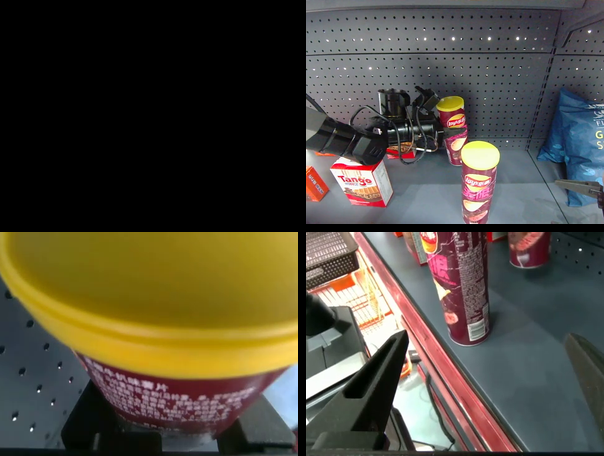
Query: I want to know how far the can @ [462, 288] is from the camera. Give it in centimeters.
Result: 23.7 centimetres
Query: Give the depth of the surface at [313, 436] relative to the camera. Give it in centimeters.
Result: 6.8 centimetres
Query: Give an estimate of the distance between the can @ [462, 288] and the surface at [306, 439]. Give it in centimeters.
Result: 20.2 centimetres
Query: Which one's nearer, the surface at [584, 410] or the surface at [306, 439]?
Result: the surface at [306, 439]
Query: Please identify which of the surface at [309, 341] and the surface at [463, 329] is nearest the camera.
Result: the surface at [463, 329]
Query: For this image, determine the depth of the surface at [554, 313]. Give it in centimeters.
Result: 31.6 centimetres
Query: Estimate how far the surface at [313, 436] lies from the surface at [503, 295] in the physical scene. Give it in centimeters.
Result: 35.3 centimetres
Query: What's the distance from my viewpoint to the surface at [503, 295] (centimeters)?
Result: 37.2 centimetres
